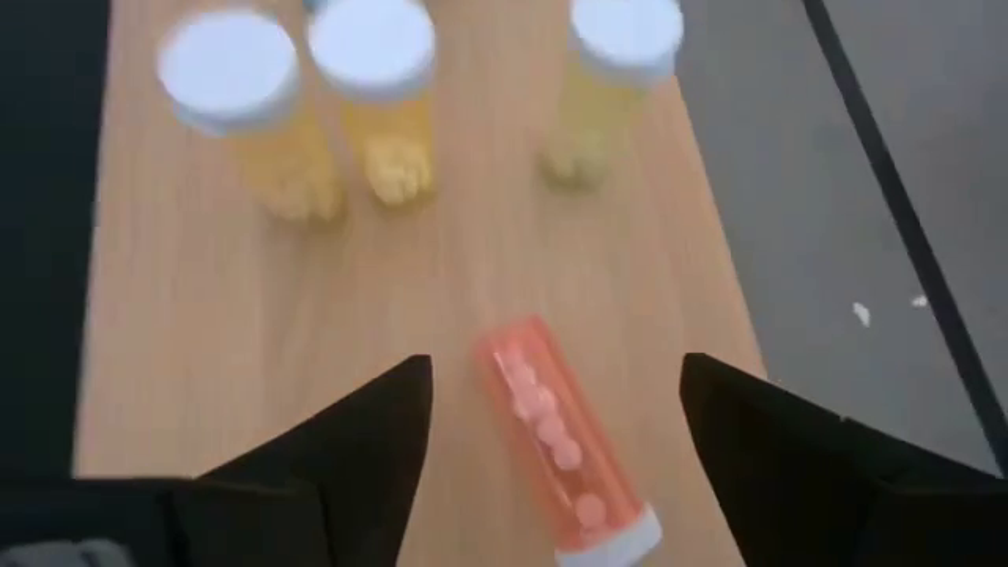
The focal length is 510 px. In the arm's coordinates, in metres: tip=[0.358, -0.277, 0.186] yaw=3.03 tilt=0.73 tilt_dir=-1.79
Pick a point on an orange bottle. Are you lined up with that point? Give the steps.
Orange bottle: at (561, 449)
Spot straight below the gripper: (527, 403)
Error right in the image ≈ 0.011 m
Error up in the image ≈ -0.013 m
Image right, in the arm's axes = (cos(yaw), sin(yaw)) = (cos(3.03), sin(3.03)) = (-0.994, 0.111)
Image up, in the arm's axes = (-sin(yaw), cos(yaw)) = (-0.111, -0.994)
Move = error right · image right + error up · image up = 0.011 · (-0.994, 0.111) + (-0.013) · (-0.111, -0.994) = (-0.009, 0.014) m
Target = tip + move = (0.358, -0.277) + (-0.009, 0.014) = (0.349, -0.263) m
Length of the move = √((-0.009)² + 0.014²) = 0.017 m
Lined up (within 0.02 m)? 0.017 < 0.02, so yes
